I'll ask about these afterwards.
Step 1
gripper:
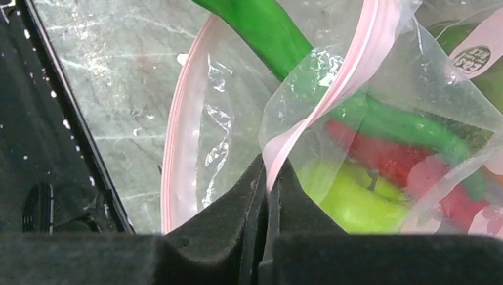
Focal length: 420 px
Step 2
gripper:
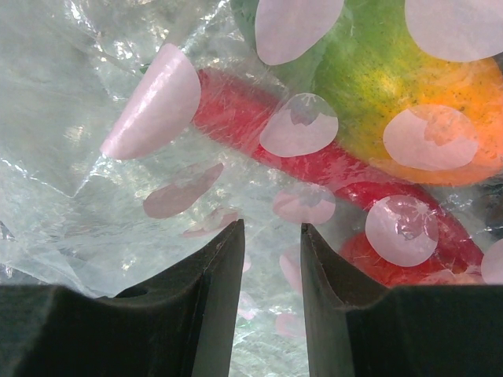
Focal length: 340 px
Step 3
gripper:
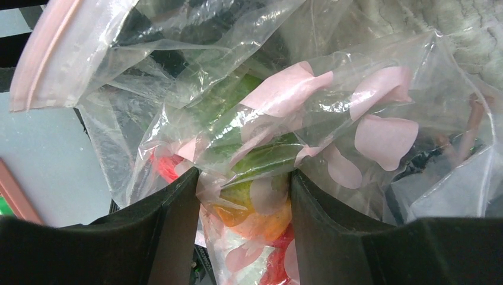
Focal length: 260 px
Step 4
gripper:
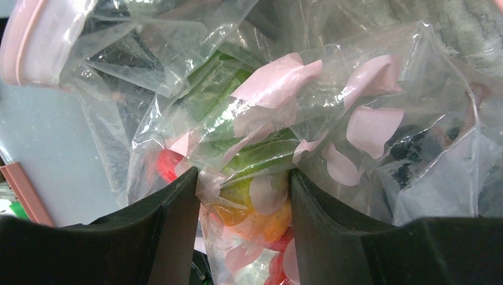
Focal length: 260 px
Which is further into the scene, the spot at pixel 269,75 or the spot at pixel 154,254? The spot at pixel 269,75
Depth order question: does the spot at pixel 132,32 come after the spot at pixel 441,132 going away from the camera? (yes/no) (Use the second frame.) Yes
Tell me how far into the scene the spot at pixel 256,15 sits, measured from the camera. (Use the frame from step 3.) Approximately 124 millimetres
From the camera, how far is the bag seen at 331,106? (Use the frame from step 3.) Approximately 107 millimetres
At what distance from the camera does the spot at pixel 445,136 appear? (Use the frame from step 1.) Approximately 176 millimetres
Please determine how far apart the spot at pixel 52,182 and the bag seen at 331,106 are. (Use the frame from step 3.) Approximately 462 millimetres
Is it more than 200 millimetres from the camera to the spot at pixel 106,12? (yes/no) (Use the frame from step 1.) Yes
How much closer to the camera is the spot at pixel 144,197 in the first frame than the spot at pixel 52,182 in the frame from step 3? 124 millimetres
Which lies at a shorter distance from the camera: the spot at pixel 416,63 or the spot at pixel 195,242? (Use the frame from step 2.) The spot at pixel 416,63
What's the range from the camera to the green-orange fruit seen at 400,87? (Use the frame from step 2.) Approximately 90 millimetres
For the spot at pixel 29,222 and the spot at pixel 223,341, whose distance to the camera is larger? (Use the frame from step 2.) The spot at pixel 29,222
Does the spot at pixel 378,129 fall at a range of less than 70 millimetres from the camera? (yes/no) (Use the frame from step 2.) No
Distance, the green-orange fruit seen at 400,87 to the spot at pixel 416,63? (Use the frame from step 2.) Approximately 8 millimetres
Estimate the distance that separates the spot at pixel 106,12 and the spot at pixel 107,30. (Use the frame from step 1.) Approximately 11 millimetres
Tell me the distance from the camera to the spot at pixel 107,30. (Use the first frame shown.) Approximately 270 millimetres
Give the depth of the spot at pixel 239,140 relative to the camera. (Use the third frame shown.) Approximately 111 millimetres
